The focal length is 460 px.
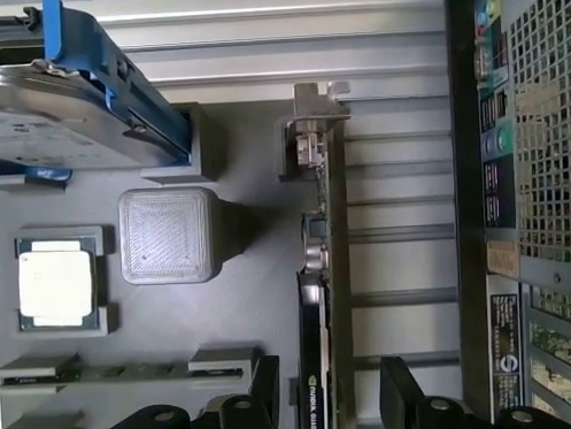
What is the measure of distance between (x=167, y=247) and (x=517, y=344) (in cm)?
21.6

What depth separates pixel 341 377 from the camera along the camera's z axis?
0.272m

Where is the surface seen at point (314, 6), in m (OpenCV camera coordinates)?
(0.018, -0.127, 0.281)

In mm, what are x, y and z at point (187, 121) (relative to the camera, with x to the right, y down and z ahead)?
(-50, -48, 238)

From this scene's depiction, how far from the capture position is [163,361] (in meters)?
0.275

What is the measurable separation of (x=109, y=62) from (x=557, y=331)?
8.97 inches

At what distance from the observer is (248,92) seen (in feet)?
0.923

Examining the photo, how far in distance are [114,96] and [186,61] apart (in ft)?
0.487

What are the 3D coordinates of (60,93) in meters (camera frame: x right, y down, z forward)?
(-0.068, -0.036, 0.140)

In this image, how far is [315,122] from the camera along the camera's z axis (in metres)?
0.176

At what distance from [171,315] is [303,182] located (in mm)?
113

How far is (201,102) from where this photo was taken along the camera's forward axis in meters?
0.277

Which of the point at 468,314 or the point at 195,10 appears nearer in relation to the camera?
the point at 468,314

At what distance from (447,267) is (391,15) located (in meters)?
0.158

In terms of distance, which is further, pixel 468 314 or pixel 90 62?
pixel 468 314

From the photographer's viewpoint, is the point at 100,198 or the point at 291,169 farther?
the point at 100,198

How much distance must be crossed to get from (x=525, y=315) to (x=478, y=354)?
0.035 m

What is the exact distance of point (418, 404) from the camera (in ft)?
0.363

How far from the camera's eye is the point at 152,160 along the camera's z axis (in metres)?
0.244

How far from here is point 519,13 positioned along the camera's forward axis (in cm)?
20.4

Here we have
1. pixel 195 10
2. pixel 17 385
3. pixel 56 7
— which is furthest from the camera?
pixel 195 10

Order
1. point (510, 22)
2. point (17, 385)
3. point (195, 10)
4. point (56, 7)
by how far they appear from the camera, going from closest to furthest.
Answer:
point (56, 7), point (510, 22), point (17, 385), point (195, 10)

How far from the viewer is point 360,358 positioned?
27.6 centimetres
